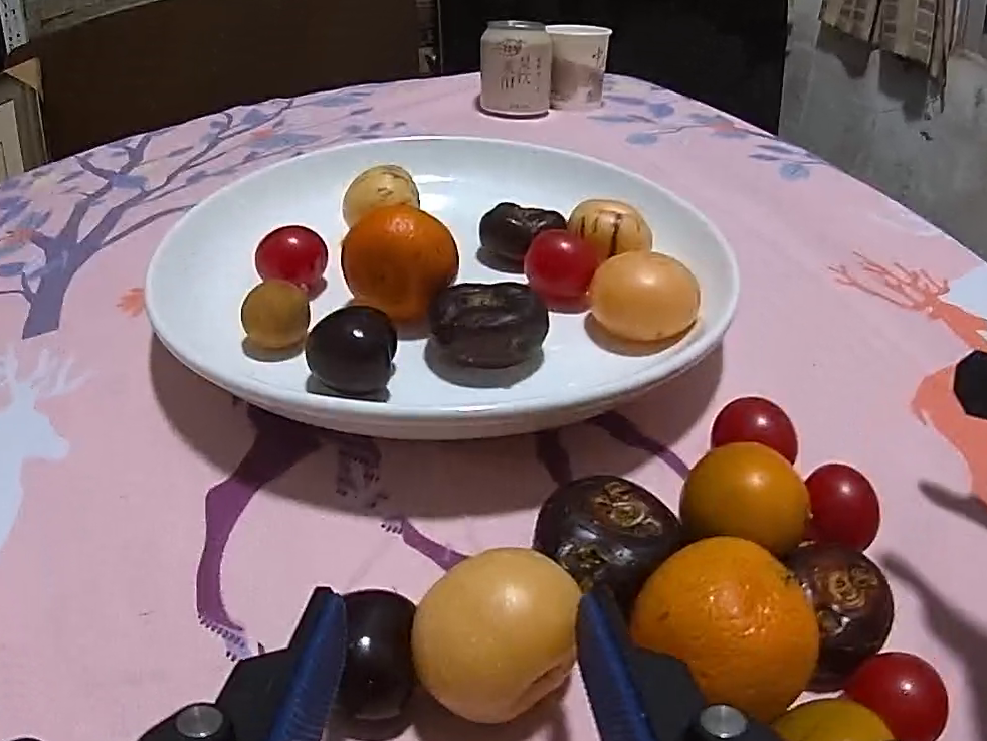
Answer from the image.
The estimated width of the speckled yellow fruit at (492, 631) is 4 cm.
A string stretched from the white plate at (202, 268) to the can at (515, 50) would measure 38 cm.
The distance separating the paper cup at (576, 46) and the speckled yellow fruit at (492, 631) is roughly 56 cm.
